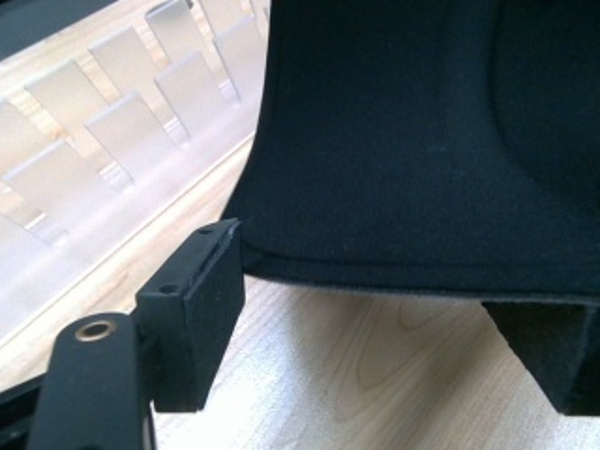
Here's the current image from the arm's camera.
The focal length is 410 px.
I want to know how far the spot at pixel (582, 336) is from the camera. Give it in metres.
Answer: Roughly 0.099 m from the viewpoint.
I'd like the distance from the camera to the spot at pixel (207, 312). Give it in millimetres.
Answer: It's roughly 82 mm from the lens.
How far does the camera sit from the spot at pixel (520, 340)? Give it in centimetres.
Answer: I'd say 15.4 cm.
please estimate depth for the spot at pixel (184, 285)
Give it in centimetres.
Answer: 7.5 cm, roughly.
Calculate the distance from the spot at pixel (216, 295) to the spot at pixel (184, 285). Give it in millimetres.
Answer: 13 mm or so.
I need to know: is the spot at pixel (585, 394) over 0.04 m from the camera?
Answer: yes
